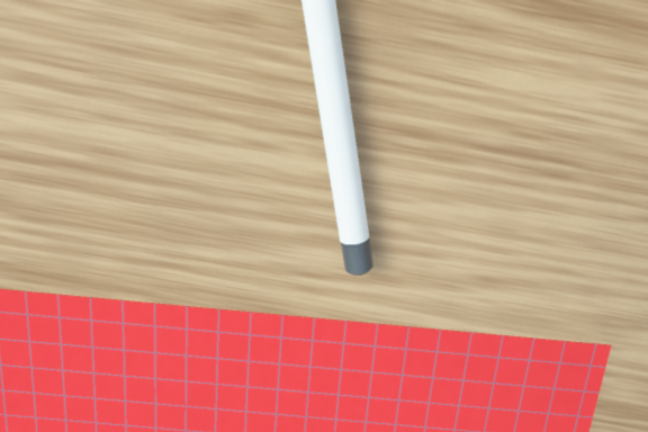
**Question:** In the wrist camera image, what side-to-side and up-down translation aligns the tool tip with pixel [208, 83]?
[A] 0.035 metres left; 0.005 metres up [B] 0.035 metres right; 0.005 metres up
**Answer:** [A]

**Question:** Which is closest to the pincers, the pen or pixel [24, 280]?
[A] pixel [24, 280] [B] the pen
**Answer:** [B]

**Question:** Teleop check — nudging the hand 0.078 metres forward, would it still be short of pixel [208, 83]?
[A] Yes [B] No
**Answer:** [A]

